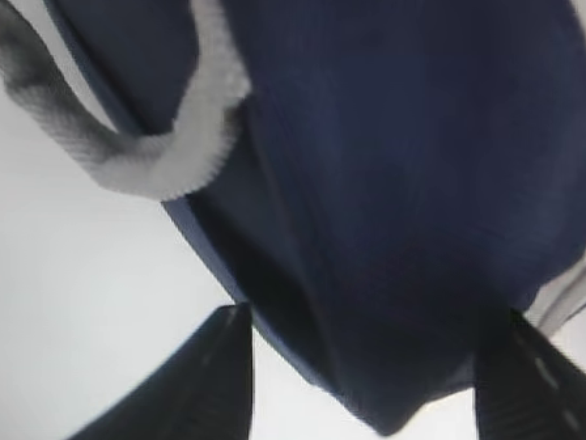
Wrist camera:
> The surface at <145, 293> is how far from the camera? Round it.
32 cm
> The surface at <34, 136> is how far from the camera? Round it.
31 cm
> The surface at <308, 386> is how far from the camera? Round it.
33 cm
